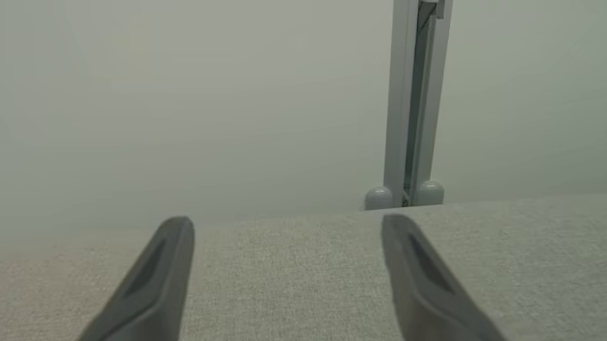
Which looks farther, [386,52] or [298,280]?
[386,52]

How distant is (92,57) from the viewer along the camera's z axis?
577 mm

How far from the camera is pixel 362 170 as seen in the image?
67.2 centimetres

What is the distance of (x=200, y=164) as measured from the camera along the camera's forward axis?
0.647 metres

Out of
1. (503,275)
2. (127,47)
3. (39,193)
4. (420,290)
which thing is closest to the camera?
(420,290)

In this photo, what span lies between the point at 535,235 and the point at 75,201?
581mm

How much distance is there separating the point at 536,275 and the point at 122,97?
1.670ft

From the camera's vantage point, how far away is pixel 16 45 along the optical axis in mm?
563

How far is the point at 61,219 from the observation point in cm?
66.8

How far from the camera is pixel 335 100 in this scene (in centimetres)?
62.6

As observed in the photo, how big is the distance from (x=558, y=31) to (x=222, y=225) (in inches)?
19.88

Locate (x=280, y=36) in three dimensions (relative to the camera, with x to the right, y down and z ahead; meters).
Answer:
(-0.027, -0.163, 0.586)

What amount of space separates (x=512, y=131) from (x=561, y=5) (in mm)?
170

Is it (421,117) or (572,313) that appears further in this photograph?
(421,117)

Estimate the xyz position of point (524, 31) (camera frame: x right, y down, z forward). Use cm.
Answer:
(28.1, -17.6, 61.2)

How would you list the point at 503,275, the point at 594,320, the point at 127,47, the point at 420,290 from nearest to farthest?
the point at 420,290 < the point at 594,320 < the point at 503,275 < the point at 127,47

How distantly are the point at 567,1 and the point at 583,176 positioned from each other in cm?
26.2

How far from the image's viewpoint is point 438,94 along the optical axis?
0.645m

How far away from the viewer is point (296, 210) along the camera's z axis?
690mm

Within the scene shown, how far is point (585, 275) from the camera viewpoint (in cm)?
29.2

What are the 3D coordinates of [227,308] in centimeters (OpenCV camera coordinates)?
(-4.5, 8.3, 27.8)

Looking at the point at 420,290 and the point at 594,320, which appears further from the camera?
the point at 594,320

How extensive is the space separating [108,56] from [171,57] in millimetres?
76
